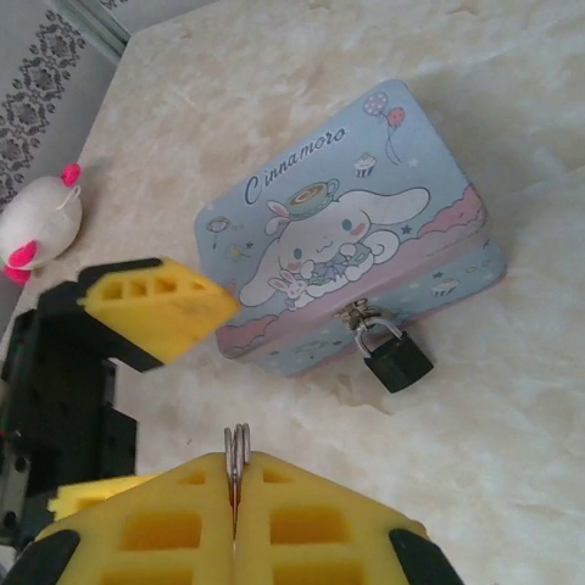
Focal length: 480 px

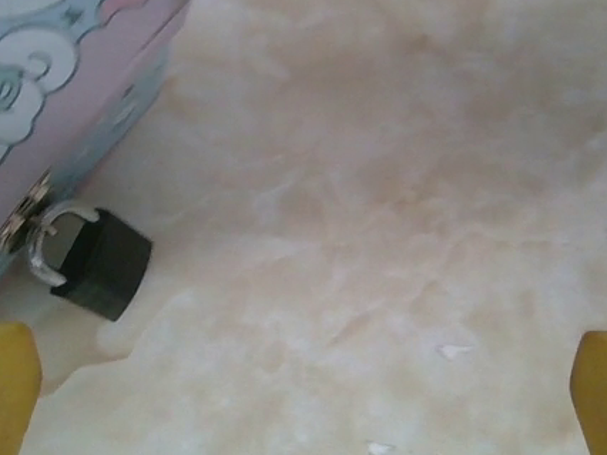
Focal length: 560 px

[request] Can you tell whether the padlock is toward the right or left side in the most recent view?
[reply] left
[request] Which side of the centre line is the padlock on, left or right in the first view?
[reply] right
